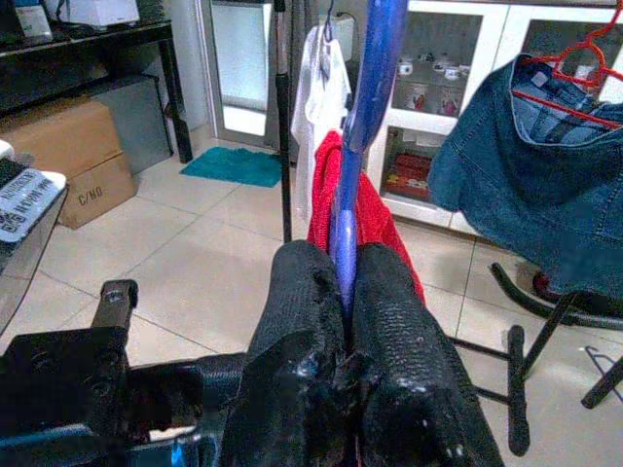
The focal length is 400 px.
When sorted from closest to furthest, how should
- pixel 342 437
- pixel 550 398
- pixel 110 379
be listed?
pixel 342 437, pixel 110 379, pixel 550 398

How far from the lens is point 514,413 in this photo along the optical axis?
88.2 cm

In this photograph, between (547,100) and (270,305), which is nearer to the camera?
(270,305)

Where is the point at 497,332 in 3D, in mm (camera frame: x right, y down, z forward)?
(509, 285, 1078)

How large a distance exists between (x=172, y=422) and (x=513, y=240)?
0.73 metres

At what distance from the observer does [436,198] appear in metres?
0.84

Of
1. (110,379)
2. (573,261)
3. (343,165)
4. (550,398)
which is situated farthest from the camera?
(550,398)

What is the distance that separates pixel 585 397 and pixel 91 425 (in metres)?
1.14

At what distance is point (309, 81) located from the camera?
2.494 ft

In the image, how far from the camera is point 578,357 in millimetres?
1040

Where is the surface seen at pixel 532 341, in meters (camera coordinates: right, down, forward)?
(0.596, 0.305, 1.062)

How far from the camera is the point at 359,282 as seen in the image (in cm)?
7.6

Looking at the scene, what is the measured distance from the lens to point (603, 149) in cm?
55.2

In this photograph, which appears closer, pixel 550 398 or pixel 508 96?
pixel 508 96

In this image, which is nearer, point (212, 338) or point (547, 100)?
point (547, 100)

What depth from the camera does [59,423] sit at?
0.11 metres

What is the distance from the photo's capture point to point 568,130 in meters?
0.61

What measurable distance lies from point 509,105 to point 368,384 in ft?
2.35

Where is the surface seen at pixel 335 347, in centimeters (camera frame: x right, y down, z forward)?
(0.4, 1.8, 6.1)

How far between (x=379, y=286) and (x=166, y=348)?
1.06 metres

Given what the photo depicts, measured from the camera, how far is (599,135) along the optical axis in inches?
22.91

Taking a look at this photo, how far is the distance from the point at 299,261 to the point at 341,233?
0.01 metres

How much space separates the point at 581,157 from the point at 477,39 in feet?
2.11
